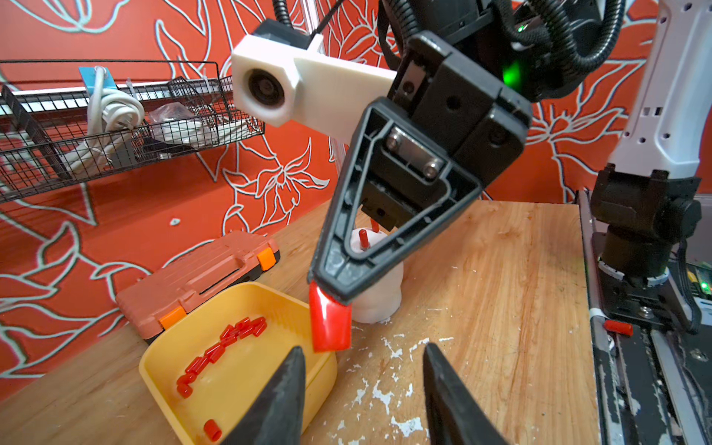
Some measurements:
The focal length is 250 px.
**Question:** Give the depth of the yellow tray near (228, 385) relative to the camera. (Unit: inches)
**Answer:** around 13.0 in

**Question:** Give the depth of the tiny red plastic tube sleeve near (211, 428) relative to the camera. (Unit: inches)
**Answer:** around 11.0 in

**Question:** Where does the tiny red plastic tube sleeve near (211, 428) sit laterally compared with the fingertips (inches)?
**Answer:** left by 6.6 in

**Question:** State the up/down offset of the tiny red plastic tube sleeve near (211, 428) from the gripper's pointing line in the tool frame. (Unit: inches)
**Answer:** down by 9.4 in

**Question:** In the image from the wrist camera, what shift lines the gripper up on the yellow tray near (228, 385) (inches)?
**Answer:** left by 6.9 in / down by 9.8 in

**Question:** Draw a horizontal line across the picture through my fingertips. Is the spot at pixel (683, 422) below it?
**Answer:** yes

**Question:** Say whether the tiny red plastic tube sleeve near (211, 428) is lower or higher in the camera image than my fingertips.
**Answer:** lower

